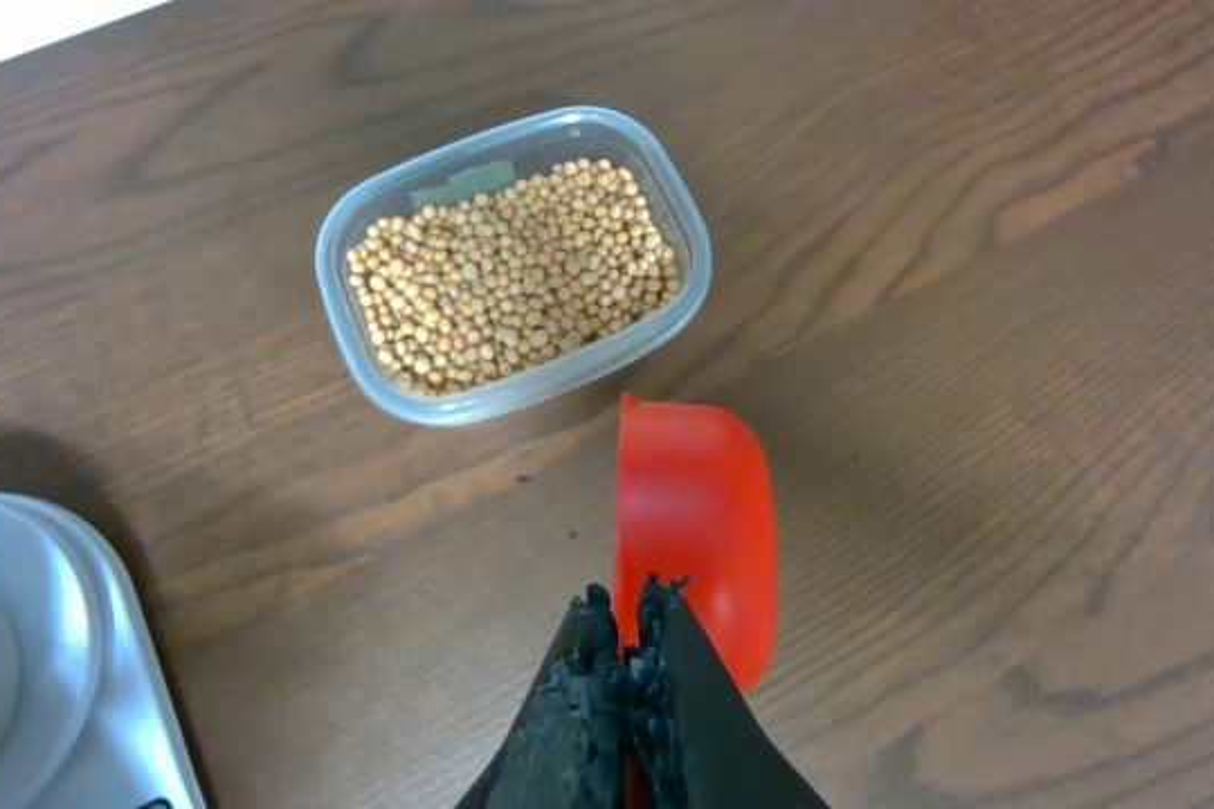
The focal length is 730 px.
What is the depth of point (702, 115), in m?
0.410
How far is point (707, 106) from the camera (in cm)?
41.2
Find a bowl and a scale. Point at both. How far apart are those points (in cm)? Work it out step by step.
Bowl: pixel (558, 135), depth ≈ 33.0 cm
Scale: pixel (88, 753), depth ≈ 29.3 cm
Offset in the image plane ≈ 32.4 cm
Depth offset = 33.0 − 29.3 = 3.7 cm
Total distance = √(offset in the image plane² + depth offset²) = √(32.4² + 3.7²) = 32.6 cm
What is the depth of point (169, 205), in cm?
38.7
